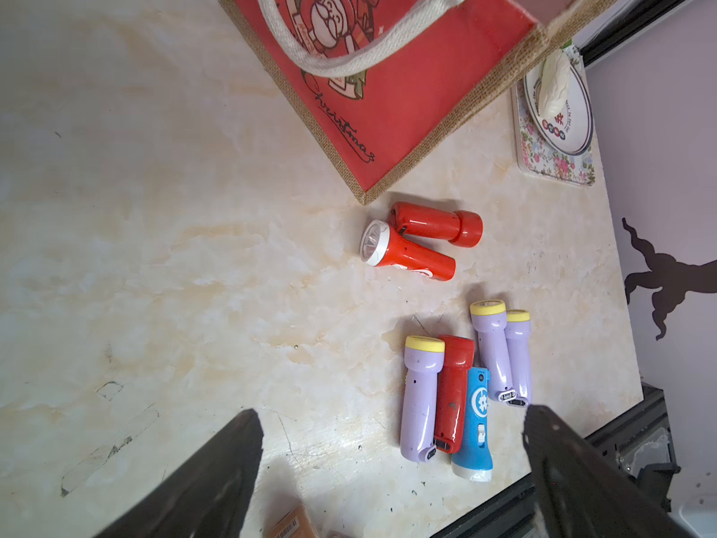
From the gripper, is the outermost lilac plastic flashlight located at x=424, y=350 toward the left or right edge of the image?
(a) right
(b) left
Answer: a
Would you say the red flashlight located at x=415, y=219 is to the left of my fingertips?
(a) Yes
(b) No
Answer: b
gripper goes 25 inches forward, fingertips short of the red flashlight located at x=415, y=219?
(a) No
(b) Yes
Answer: a
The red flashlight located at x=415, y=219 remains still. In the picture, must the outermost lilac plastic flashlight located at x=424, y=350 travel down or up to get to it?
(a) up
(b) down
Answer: a
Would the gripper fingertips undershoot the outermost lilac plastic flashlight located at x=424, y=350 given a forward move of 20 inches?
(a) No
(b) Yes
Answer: a
